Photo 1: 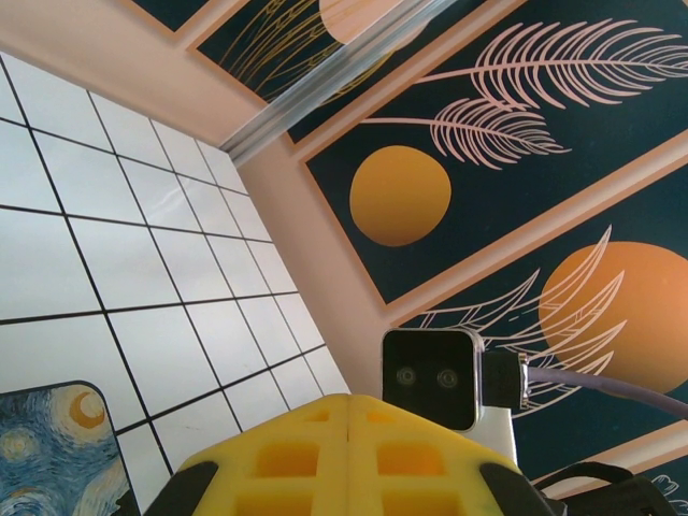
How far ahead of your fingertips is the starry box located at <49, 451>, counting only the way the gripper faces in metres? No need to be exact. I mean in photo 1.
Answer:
0.07 meters
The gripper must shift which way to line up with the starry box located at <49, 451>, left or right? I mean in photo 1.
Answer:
left
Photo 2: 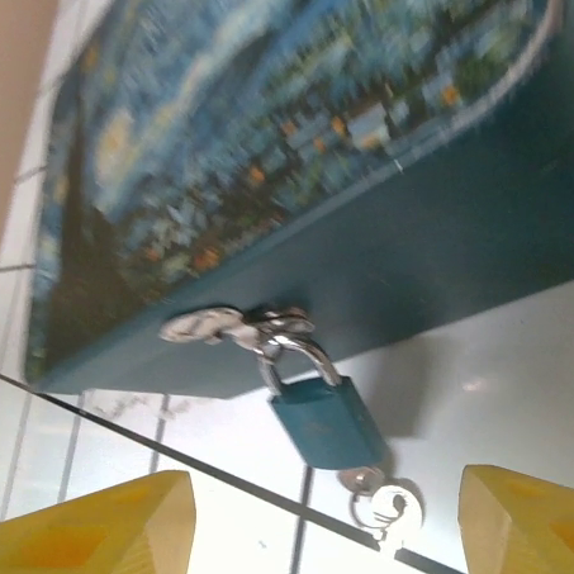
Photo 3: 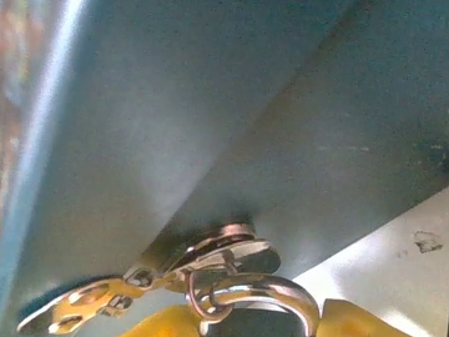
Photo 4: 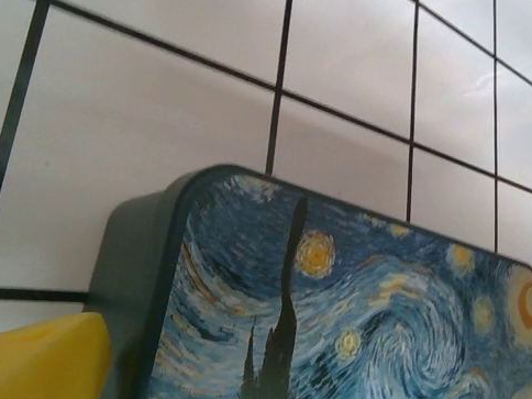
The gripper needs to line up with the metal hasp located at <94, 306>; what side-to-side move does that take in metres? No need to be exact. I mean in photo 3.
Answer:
0.03 meters left
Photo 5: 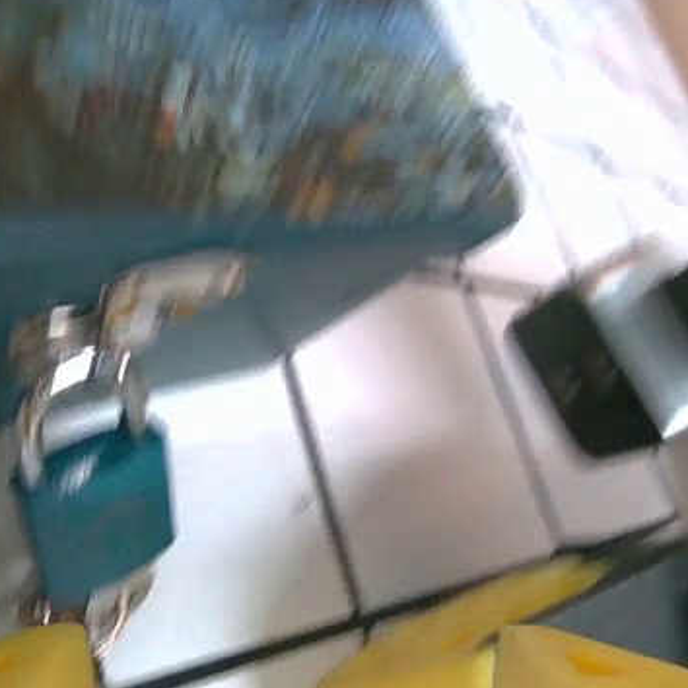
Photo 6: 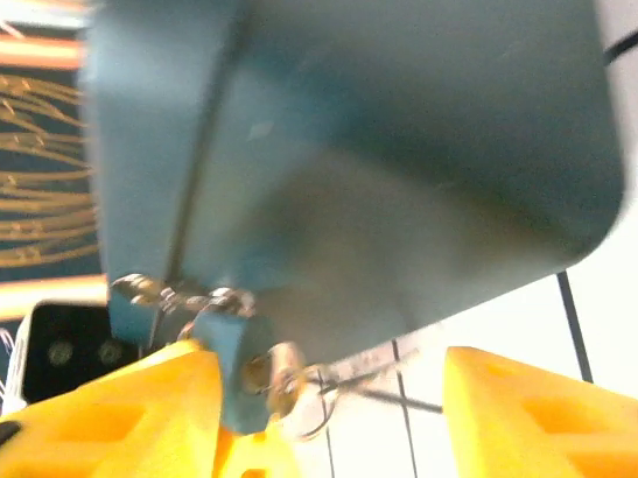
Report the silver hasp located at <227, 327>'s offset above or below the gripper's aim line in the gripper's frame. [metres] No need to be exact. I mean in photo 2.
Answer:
0.02 meters up
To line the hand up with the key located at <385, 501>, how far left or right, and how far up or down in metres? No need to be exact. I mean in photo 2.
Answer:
0.02 meters right; 0.04 meters down
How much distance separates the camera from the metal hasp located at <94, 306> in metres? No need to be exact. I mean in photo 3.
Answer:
0.08 meters
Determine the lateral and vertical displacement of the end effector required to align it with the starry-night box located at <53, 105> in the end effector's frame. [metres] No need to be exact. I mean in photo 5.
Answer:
0.03 meters left; 0.06 meters up
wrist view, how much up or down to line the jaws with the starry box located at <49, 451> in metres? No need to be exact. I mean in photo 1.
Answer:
0.10 meters down
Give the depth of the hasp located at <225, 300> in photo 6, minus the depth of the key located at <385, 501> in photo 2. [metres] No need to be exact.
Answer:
-0.04 meters
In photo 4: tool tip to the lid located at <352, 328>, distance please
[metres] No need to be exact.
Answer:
0.03 meters
